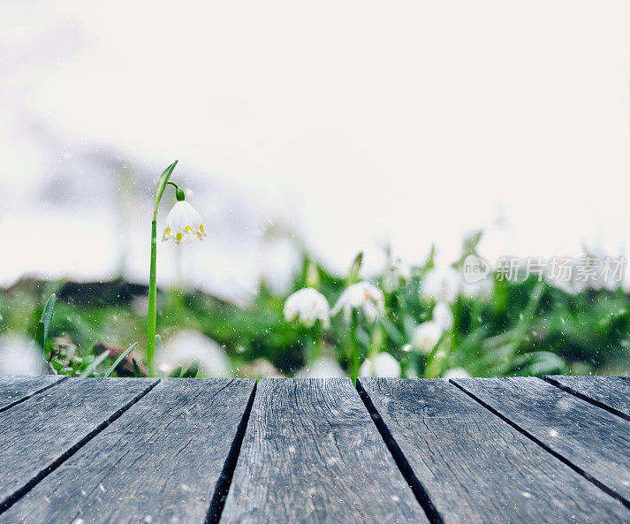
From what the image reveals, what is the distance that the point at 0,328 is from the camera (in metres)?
1.46

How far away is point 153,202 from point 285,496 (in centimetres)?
132

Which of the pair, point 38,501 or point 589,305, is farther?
point 589,305

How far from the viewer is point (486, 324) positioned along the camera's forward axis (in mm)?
1504

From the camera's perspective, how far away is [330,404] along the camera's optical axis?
66 centimetres

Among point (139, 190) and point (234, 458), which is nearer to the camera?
point (234, 458)

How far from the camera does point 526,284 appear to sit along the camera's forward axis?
1557mm

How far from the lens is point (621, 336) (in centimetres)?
160

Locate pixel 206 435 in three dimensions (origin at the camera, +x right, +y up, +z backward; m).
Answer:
(-0.12, -0.19, -0.55)

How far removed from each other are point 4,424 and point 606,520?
620mm

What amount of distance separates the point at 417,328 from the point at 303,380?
73 cm

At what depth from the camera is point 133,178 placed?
5.25ft

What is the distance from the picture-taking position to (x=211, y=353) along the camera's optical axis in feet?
4.94

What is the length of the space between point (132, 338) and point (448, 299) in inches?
36.8

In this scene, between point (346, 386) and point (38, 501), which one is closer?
point (38, 501)

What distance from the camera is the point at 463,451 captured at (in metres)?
0.51

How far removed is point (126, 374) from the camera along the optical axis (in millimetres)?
1387

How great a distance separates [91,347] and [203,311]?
328 mm

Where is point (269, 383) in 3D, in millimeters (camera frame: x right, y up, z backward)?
(-70, -186, -766)

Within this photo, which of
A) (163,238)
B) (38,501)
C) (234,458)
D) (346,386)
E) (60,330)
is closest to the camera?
(38,501)

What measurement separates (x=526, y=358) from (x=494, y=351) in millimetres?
107

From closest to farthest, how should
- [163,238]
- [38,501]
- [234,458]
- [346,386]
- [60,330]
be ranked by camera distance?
1. [38,501]
2. [234,458]
3. [346,386]
4. [163,238]
5. [60,330]

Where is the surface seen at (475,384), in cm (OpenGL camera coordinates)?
(24, -19, -77)
